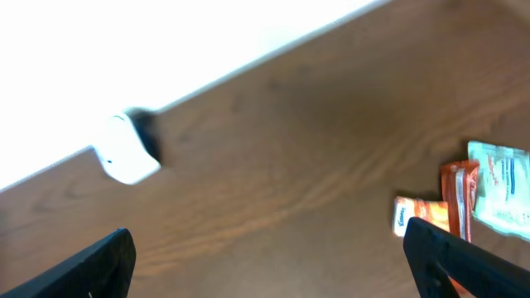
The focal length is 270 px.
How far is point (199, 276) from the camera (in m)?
0.470
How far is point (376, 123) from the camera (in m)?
0.492
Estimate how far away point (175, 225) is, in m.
0.522
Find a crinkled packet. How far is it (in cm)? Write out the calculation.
Pixel: (503, 190)
Endpoints: (498, 146), (498, 232)
Apparent size = 232 - 146 = 86 px
Physical size ≈ 12.4 cm
Distance from the camera = focal length · physical size / apparent size = 270 · 12.4 / 86 = 38.9 cm
